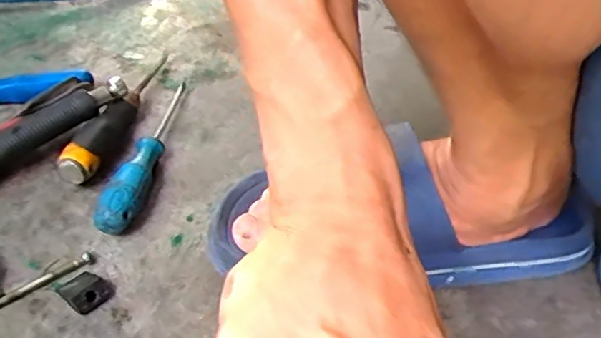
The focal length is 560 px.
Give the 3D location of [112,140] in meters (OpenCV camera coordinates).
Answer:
(-0.151, -0.023, 0.448)

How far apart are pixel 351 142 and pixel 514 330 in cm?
21.5

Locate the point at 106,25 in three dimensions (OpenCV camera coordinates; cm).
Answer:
(-22.3, -16.5, 64.0)

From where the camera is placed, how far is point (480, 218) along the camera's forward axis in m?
0.353

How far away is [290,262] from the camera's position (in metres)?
0.230

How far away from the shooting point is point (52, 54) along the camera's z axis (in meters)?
0.586

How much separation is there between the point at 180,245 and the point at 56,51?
30.9cm

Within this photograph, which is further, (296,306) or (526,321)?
(526,321)

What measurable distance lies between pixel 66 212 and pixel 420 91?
360 millimetres

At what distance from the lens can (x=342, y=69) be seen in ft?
0.791

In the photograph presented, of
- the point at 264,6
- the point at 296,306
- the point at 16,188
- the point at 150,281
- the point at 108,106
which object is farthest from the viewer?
the point at 108,106

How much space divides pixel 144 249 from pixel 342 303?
0.721 feet

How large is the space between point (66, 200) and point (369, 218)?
0.281 m

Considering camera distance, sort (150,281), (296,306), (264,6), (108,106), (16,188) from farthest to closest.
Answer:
(108,106) > (16,188) > (150,281) > (264,6) > (296,306)

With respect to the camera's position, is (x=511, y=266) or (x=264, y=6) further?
(x=511, y=266)

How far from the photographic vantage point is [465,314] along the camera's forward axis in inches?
14.92

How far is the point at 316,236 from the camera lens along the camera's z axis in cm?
23.0

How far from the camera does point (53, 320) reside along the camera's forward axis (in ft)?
1.129

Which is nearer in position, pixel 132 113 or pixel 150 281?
pixel 150 281

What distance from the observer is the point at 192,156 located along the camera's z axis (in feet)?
1.555

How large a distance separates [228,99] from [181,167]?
108mm

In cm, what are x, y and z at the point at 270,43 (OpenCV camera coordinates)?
(-1.3, -5.7, 25.2)

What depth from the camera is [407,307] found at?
21.9 centimetres
